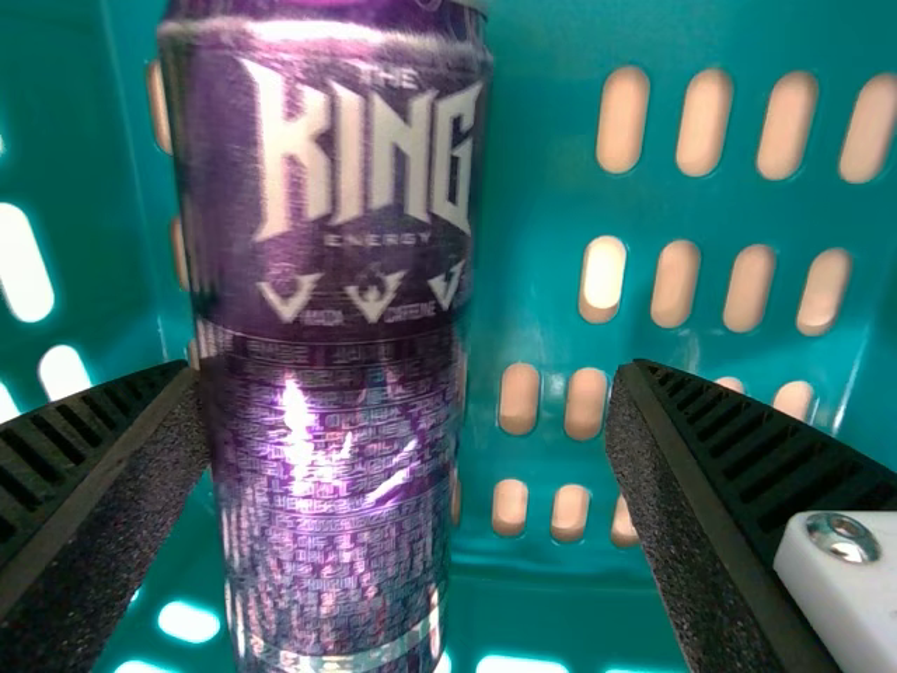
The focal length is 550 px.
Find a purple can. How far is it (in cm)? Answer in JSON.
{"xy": [325, 118], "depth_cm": 8.0}
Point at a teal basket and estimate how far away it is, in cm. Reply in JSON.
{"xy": [771, 293], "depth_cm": 13.4}
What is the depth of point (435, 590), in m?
0.12
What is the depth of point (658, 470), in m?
0.09
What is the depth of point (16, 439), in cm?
8.6
